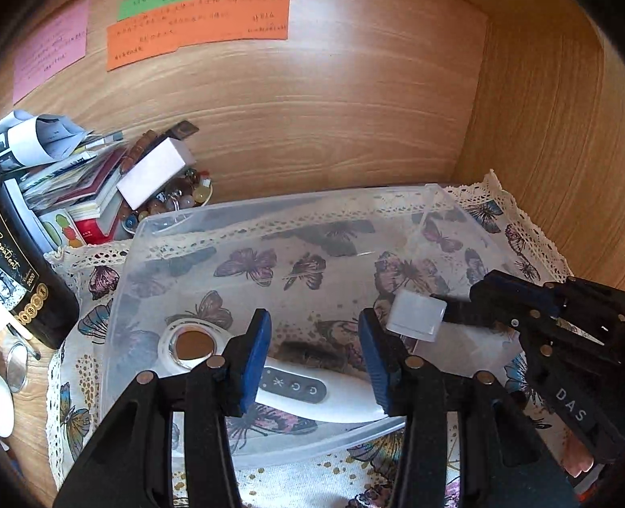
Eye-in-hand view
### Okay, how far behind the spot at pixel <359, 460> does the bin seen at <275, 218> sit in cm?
around 14.8 cm

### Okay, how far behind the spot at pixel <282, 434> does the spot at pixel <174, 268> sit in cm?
around 8.9 cm

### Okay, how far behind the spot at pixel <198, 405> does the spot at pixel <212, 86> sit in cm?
around 15.7 cm

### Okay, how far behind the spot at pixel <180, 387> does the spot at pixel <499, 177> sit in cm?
around 23.0 cm

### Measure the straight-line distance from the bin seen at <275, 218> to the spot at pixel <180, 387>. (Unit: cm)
around 20.8 cm

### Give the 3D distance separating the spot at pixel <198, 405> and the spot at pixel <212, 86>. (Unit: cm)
around 28.4 cm

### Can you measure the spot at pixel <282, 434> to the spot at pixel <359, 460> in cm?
around 5.0 cm

